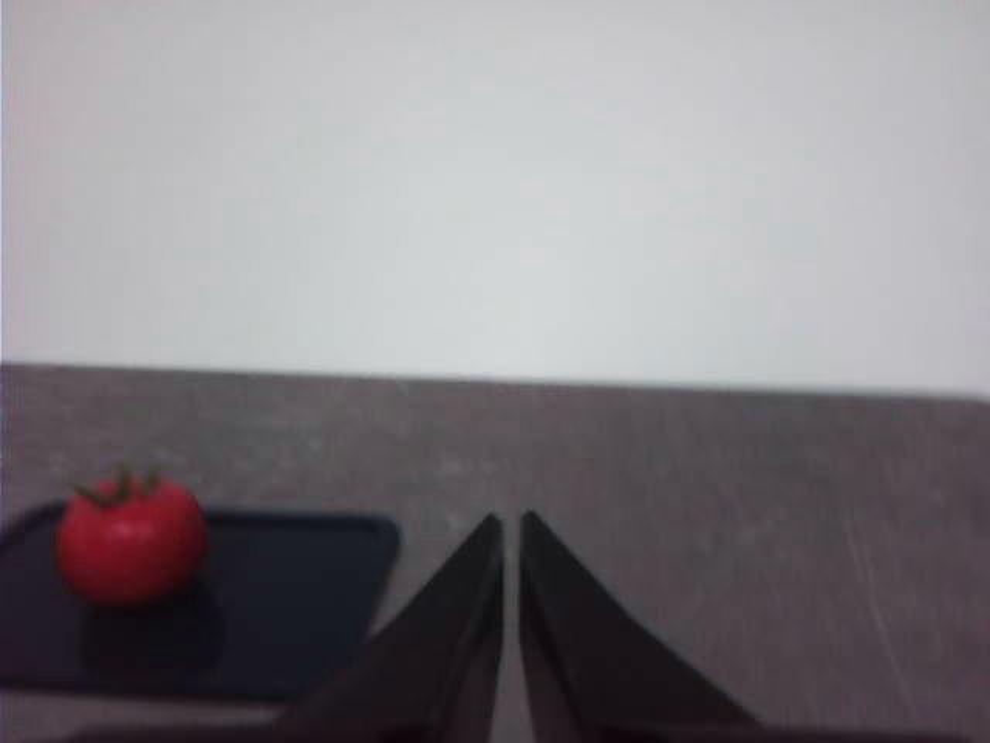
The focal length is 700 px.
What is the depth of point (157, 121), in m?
0.68
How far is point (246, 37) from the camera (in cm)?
65.0
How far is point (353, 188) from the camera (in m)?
0.69
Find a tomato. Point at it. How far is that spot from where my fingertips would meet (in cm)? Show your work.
Where the fingertips would meet: pixel (513, 536), depth ≈ 12.3 cm
Tomato: pixel (132, 542), depth ≈ 38.7 cm
Ahead = object depth - fingertip depth = 38.7 - 12.3 = 26.4 cm
Right of the fingertips ≈ -20.8 cm
Down from the fingertips ≈ 6.6 cm
Total distance = √(ahead² + right² + down²) = √(26.4² + (-20.8)² + 6.6²) = 34.3 cm
